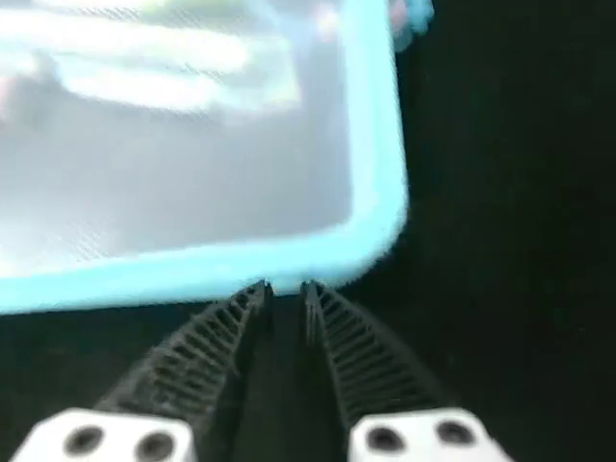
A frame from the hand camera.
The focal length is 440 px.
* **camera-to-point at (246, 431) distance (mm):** 151
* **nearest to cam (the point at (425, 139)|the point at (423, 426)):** point at (423, 426)
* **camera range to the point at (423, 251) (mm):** 164
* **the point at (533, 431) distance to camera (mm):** 154
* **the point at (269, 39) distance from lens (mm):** 173
